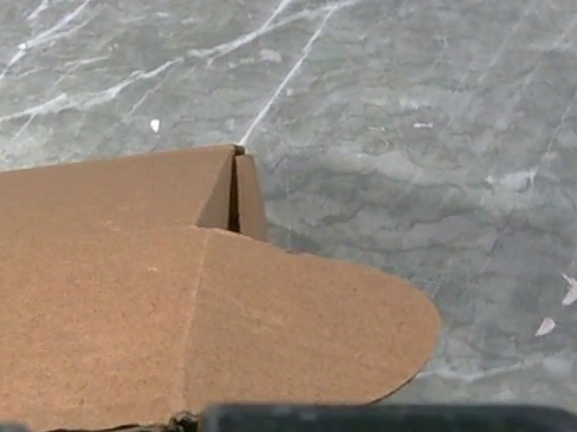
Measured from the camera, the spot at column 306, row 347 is three inches away.
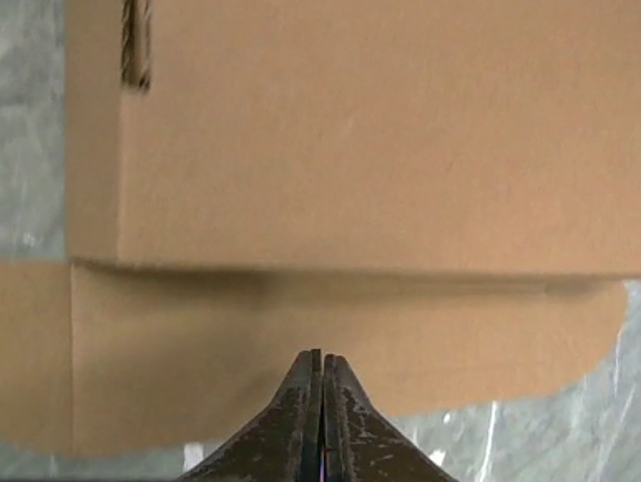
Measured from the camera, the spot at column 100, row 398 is six inches away.
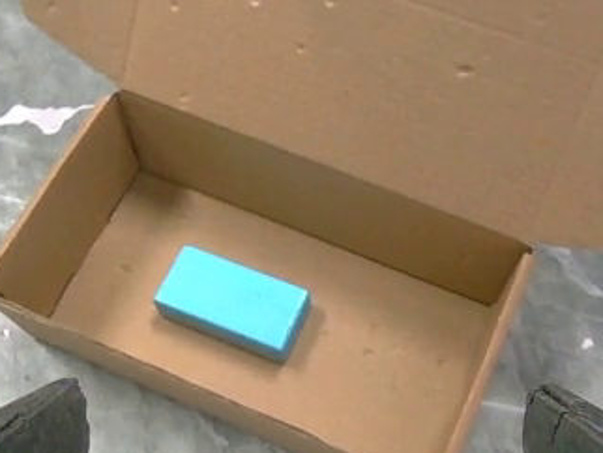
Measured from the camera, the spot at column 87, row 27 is twelve inches away.
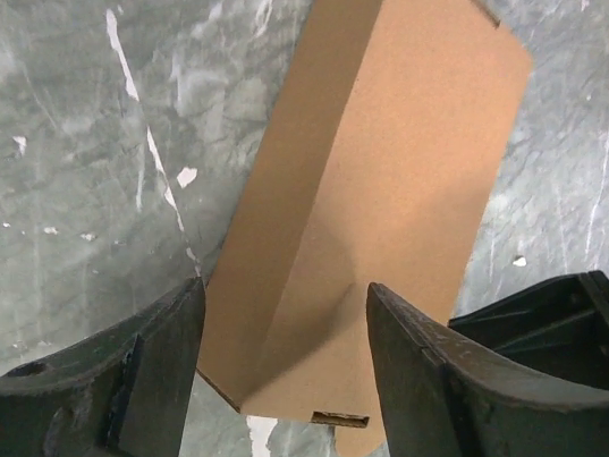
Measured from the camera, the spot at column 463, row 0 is seven inches away.
